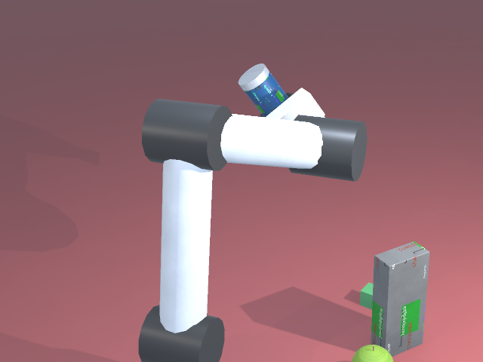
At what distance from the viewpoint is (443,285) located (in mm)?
1478

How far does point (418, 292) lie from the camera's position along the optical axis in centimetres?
126.1

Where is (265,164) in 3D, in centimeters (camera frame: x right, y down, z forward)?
(3.7, -2.6, 114.7)

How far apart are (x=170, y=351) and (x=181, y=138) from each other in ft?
1.109

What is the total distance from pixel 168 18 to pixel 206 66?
0.794 m

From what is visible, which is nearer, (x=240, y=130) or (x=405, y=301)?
(x=240, y=130)

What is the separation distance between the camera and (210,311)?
4.715 feet

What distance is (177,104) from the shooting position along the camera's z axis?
1090 millimetres

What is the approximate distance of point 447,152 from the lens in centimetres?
203.0

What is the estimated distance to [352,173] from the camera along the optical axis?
3.795 feet

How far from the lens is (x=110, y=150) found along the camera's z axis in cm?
215.3

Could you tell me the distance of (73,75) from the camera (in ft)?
9.160

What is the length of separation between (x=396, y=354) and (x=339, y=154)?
0.396 m

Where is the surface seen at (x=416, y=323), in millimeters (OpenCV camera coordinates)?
(306, 249, 1290)

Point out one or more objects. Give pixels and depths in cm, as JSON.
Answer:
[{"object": "box", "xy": [399, 298], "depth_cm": 124.3}]

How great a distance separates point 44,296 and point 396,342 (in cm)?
71.4

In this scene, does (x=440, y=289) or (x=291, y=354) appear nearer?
(x=291, y=354)

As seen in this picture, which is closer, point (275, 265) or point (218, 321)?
point (218, 321)
